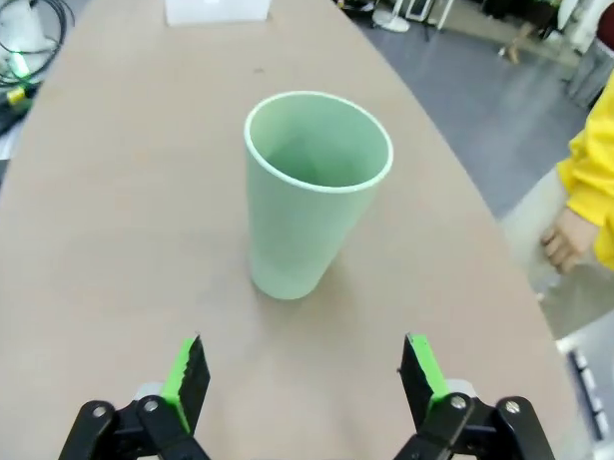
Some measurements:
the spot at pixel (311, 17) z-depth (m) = 0.673
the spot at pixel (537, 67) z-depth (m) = 3.304
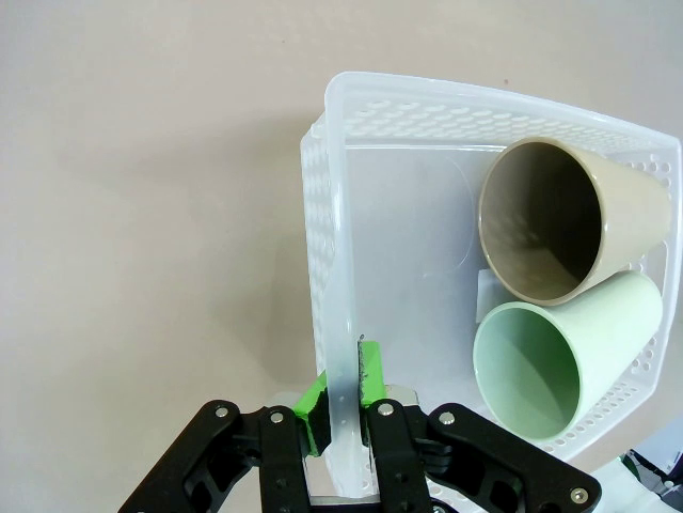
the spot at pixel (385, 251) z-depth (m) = 0.246
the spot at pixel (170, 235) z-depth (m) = 0.218
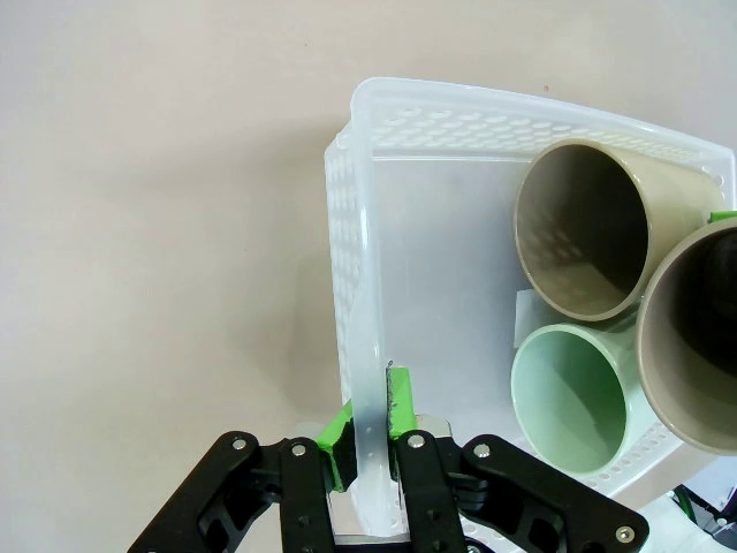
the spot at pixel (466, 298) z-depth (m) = 0.253
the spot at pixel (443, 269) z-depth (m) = 0.246
